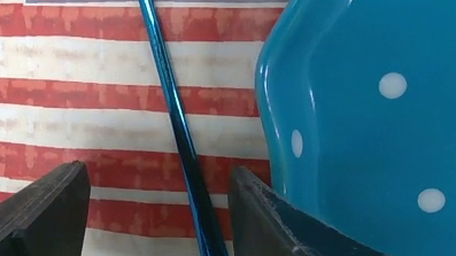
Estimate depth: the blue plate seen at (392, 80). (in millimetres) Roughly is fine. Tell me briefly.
I'd estimate 130mm.
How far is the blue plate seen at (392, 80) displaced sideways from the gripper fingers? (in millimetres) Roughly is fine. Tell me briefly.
70mm to the right, more or less.
